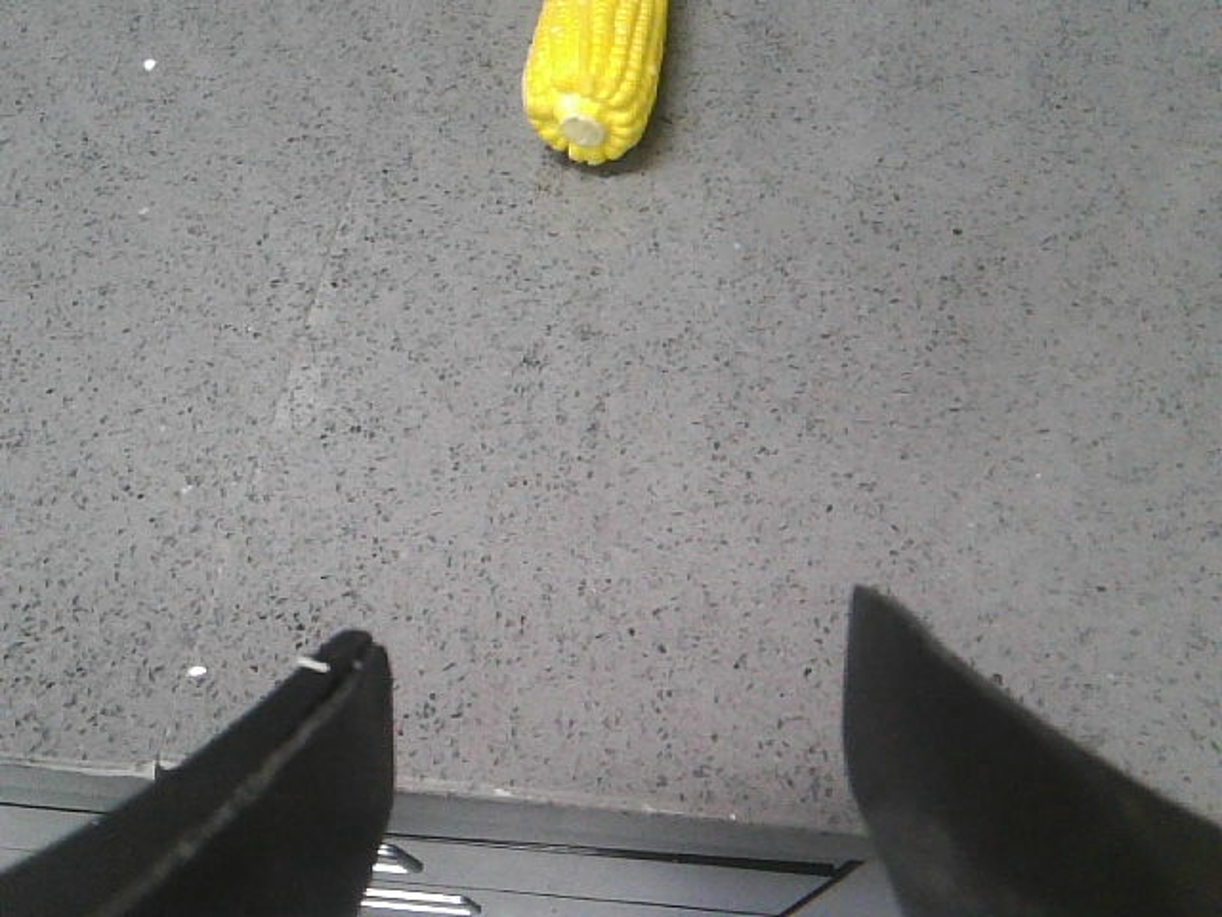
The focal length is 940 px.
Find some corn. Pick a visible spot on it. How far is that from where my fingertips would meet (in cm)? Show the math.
Where the fingertips would meet: at (629, 694), depth ≈ 11.7 cm
Corn: at (592, 71), depth ≈ 35.2 cm
Ahead = object depth − fingertip depth = 35.2 − 11.7 = 23.5 cm
Right of the fingertips ≈ -0.8 cm
Down from the fingertips ≈ -16.8 cm
Distance = √(ahead² + right² + down²) = √(23.5² + (-0.8)² + (-16.8)²) = 28.9 cm
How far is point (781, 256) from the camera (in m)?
0.35
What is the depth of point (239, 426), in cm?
32.1
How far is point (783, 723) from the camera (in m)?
0.26
